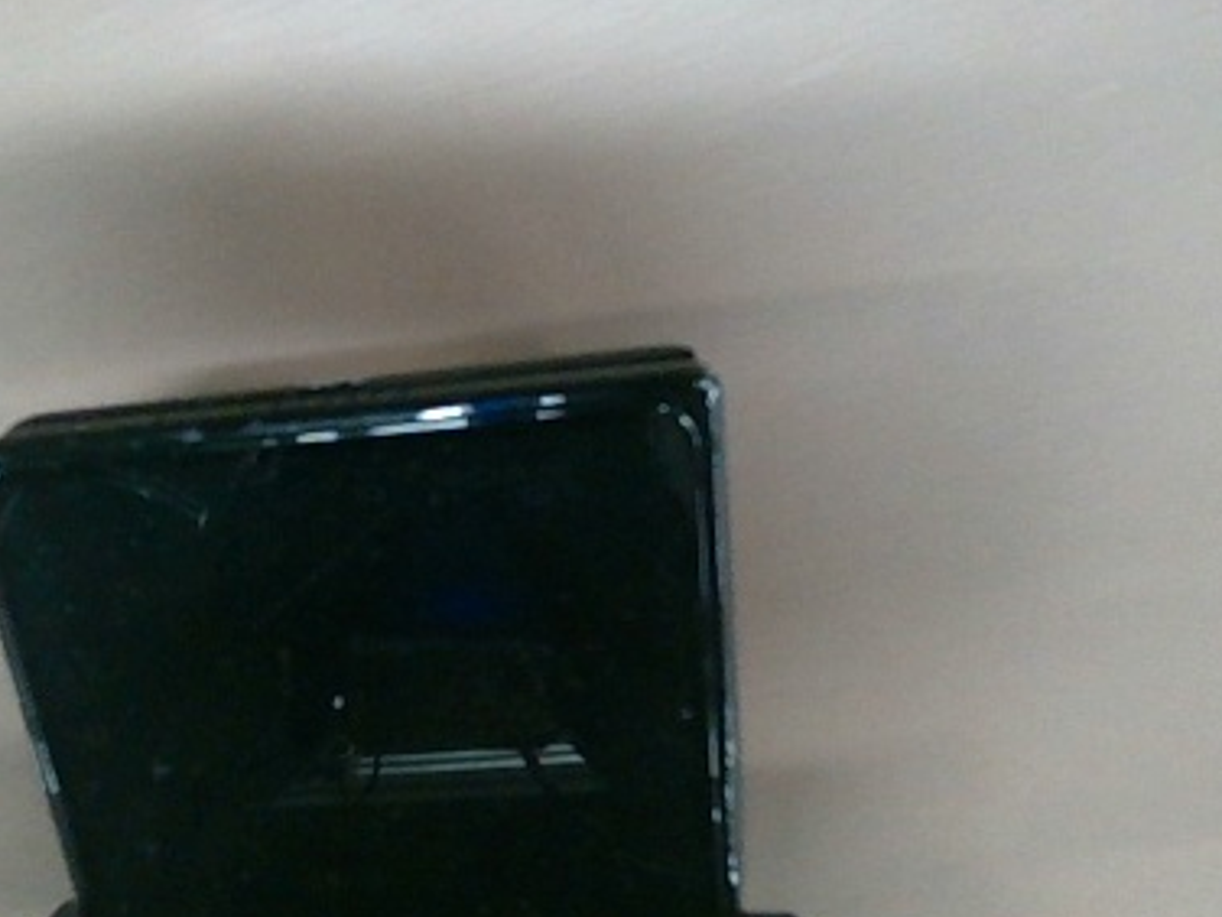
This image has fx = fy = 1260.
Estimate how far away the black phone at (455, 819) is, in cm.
12.9
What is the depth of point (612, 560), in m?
0.12
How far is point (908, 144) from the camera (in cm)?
15.6
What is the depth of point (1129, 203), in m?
0.16
